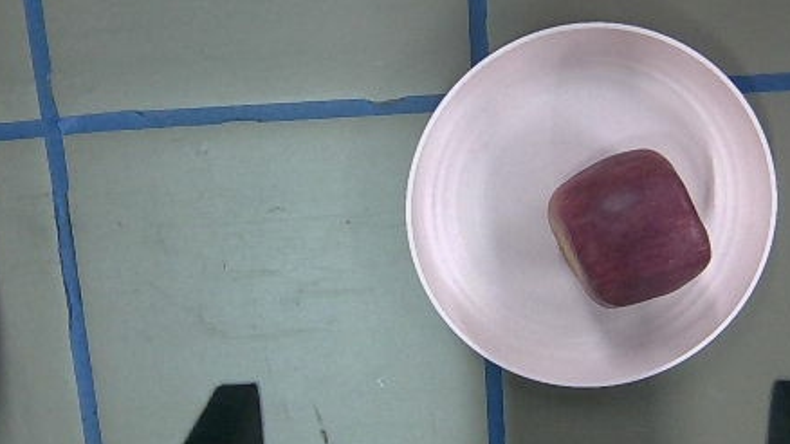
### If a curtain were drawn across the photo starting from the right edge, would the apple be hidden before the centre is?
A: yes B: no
A

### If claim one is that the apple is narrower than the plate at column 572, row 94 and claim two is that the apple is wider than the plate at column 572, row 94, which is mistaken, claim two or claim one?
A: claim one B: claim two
B

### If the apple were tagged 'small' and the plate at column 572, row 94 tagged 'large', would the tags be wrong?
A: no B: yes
A

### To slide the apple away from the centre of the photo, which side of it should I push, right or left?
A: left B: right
A

